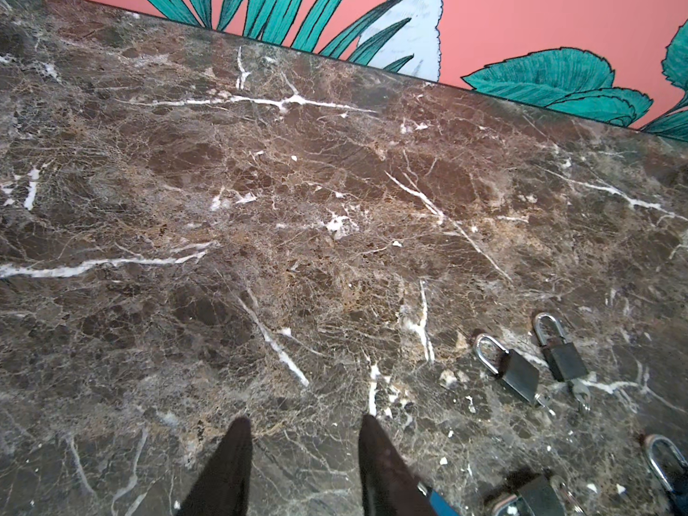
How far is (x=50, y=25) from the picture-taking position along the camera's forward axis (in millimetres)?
296

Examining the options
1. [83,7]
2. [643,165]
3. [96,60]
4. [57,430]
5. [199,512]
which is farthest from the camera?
[643,165]

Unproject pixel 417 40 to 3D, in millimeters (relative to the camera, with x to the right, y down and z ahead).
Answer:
(99, -285, 455)

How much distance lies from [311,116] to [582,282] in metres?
0.351

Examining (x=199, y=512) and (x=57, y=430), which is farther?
(x=57, y=430)

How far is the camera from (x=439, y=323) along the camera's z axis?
1.007ft

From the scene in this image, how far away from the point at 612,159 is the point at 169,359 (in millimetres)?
633

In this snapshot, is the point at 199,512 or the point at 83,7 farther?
the point at 83,7

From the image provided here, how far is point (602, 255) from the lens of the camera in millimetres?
421

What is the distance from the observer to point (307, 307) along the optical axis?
0.881 feet

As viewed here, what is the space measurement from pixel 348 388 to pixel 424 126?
1.048ft

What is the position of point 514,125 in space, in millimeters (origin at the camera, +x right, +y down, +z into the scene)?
(237, -176, 482)

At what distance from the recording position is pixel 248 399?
0.225 meters

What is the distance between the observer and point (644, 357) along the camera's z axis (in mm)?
373

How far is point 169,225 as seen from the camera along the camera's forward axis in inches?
10.06

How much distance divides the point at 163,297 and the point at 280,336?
9.7 cm

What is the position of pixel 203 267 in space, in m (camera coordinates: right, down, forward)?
(-0.119, 0.007, 0.251)

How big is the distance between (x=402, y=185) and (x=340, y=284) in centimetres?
14.3

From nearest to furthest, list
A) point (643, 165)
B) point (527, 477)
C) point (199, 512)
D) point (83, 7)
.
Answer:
1. point (199, 512)
2. point (527, 477)
3. point (83, 7)
4. point (643, 165)

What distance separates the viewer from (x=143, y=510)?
180 mm

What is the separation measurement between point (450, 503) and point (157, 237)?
11.77 inches

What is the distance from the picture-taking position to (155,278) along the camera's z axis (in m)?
0.234

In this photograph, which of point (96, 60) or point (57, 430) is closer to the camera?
point (57, 430)
